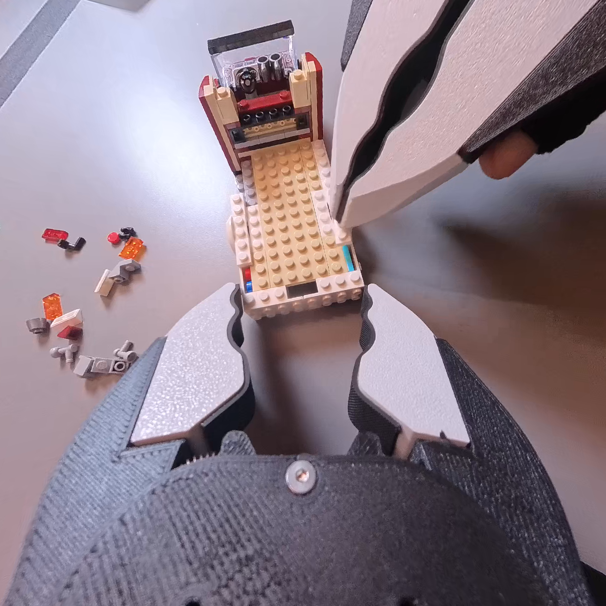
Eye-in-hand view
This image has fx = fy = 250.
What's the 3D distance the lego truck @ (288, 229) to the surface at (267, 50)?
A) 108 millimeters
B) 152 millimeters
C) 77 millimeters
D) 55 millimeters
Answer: A) 108 millimeters
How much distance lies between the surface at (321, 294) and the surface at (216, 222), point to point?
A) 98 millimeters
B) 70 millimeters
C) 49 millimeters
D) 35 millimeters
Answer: A) 98 millimeters
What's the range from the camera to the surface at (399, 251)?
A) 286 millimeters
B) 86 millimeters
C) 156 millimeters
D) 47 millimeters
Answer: C) 156 millimeters
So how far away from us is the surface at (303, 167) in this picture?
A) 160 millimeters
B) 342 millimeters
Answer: A) 160 millimeters
